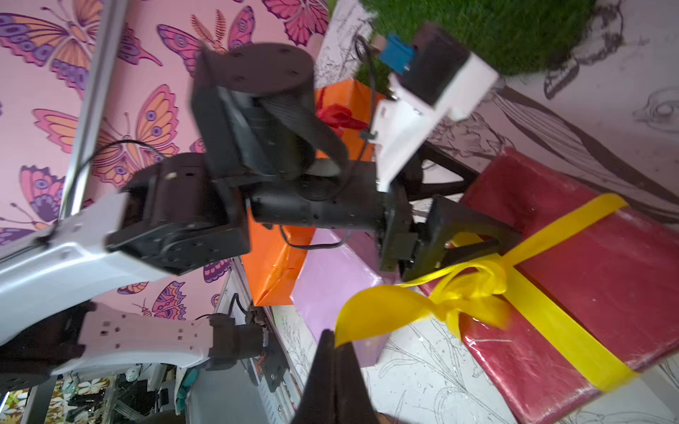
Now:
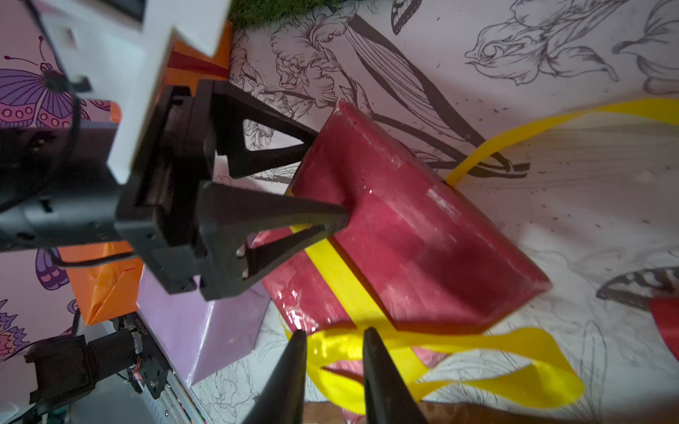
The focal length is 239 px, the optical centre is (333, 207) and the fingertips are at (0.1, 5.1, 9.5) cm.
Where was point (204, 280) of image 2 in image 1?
[410, 264]
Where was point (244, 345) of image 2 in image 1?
[372, 353]
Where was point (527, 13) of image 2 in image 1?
out of view
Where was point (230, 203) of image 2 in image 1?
[454, 207]
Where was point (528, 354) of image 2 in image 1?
out of view
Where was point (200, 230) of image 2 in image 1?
[429, 223]
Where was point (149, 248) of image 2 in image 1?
[395, 231]
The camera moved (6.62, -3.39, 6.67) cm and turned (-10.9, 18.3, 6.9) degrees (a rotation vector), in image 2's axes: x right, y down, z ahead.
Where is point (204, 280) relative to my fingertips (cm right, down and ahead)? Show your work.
In image 1: (410, 264)
Lens distortion: small
Corrected for the turn = (410, 264) rotated by (10.9, -18.3, -6.9) degrees = (333, 211)
Disparity in x = 333 - 204 = 129 px
Pixels from centre = 333 - 333 = 0 px
Depth = (focal length * move right - pixels from centre * move ahead) / disparity = (239 * 6.62 - 0 * 6.67) / 129 = (1582.18 - 0) / 129 = 1582.18 / 129 = 12.3 cm
Right of the camera ≈ -6.7 cm
Down from the camera ≈ 3.5 cm
From the fingertips = (right, down, depth) - fingertips = (-6.7, 3.5, 12.3) - (0.1, 5.1, 9.5) = (-6.8, -1.6, 2.8) cm
Between the fingers? no
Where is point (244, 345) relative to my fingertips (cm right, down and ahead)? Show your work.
In image 1: (372, 353)
Lens distortion: small
Corrected for the turn = (372, 353) rotated by (10.9, -18.3, -6.9) degrees = (308, 295)
Disparity in x = 308 - 244 = 64 px
Pixels from centre = 308 - 333 = -25 px
Depth = (focal length * move right - pixels from centre * move ahead) / disparity = (239 * 6.62 - (-25) * 6.67) / 64 = (1582.18 - (-166.75)) / 64 = 1748.93 / 64 = 27.3 cm
Right of the camera ≈ -10.2 cm
Down from the camera ≈ 14.7 cm
From the fingertips = (right, down, depth) - fingertips = (-10.2, 14.7, 27.3) - (0.1, 5.1, 9.5) = (-10.3, 9.6, 17.8) cm
Between the fingers? no
